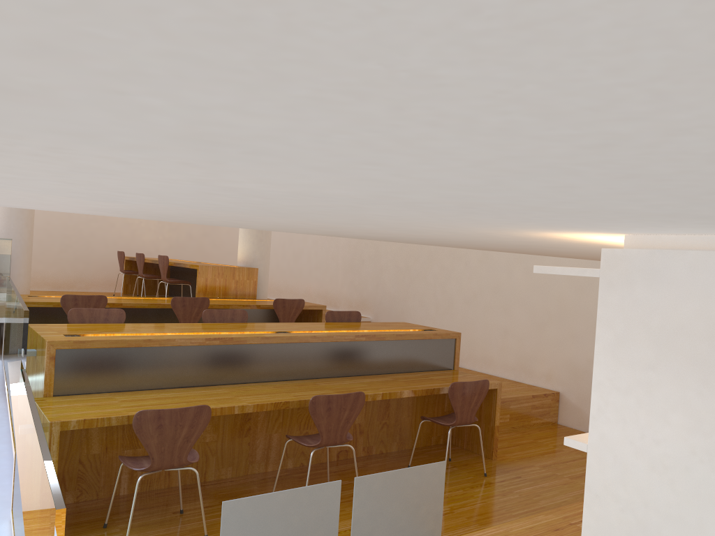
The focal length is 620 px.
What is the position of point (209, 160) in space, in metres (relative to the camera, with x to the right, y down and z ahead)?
(-0.13, -0.10, 0.56)

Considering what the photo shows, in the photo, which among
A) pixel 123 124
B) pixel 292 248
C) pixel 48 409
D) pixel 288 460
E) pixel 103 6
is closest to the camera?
pixel 103 6

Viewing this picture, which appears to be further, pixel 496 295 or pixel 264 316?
pixel 264 316

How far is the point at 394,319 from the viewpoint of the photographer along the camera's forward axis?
8223 mm

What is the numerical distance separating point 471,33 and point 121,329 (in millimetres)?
4209

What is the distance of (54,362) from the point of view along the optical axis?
11.3 ft

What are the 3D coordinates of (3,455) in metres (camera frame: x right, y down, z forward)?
(-2.36, 1.25, 4.12)

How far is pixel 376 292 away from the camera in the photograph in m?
8.58

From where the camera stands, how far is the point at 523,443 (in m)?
5.30

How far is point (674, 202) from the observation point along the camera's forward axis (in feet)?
2.06

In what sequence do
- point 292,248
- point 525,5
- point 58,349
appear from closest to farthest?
point 525,5
point 58,349
point 292,248

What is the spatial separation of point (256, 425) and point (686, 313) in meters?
3.48

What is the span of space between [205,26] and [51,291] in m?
10.4

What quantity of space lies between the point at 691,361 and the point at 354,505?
1.57m

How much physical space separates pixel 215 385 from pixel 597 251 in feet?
8.99

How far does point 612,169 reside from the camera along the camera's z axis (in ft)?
1.52

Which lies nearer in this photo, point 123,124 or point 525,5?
point 525,5

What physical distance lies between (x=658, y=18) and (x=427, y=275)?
24.9 ft

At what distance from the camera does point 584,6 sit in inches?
7.3

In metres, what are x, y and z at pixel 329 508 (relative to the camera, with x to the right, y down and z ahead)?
(-0.10, 0.86, 2.22)

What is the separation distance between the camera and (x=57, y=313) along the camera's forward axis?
628cm

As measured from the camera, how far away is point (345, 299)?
30.1 ft

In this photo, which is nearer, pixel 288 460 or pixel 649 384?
pixel 649 384
